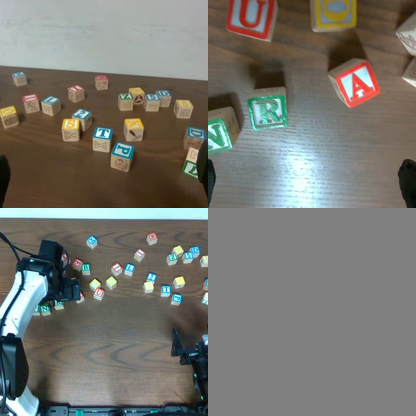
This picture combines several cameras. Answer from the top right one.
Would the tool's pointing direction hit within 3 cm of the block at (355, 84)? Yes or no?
no
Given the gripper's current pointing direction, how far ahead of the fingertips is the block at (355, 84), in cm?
Estimated 7.1 cm.
